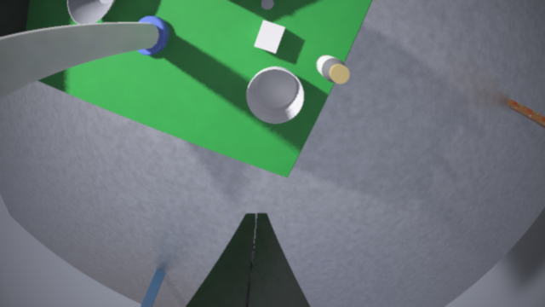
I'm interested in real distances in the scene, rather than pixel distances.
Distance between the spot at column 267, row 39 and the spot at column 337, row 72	15.8cm
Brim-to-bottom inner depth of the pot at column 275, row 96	7.2cm
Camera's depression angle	62°
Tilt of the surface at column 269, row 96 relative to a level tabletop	0°
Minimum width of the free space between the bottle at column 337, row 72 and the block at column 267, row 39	8.3cm
